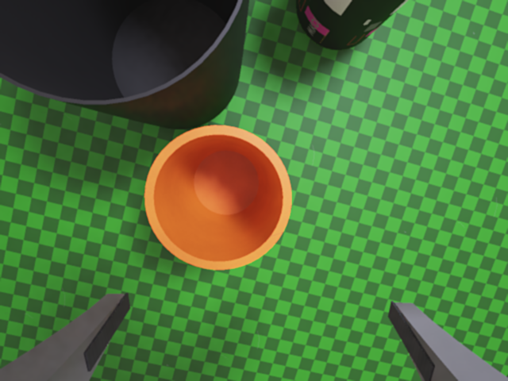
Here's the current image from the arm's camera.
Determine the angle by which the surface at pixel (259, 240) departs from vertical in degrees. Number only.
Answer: 1
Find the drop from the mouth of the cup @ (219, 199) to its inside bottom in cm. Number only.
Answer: 8.4
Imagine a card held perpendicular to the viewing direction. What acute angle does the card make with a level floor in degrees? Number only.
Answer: 8
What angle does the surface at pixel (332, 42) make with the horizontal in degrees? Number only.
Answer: 90
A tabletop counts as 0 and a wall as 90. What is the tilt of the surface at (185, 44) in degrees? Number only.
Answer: 0
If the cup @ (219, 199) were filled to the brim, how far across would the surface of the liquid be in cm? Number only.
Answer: 6.5
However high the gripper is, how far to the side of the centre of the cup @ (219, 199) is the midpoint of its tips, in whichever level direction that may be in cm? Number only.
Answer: 3.2
